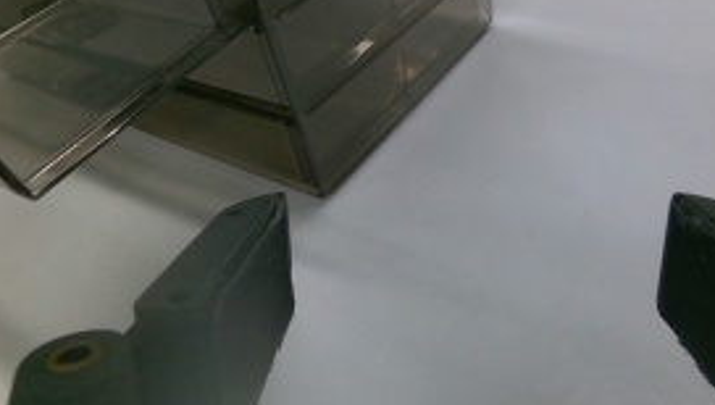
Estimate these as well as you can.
1. For this image, determine the depth of the point at x=350, y=403. (Unit: m)
0.153
2. camera to the point at x=116, y=161 distance pls
(Unit: m)
0.257
3. The point at x=411, y=356 vs the point at x=219, y=151, which is nearer the lens?
point at x=411, y=356
4. Depth to the point at x=32, y=253, please. (Unit: m)
0.225
5. how far apart the point at x=219, y=151 and the point at x=116, y=161
(Unit: m)
0.054
